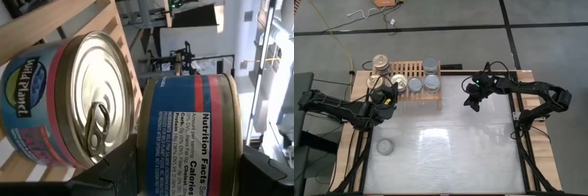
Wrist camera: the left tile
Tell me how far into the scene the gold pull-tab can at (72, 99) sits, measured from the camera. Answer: Depth: 9.2 cm.
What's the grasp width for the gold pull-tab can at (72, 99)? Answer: It's about 9.3 cm across.
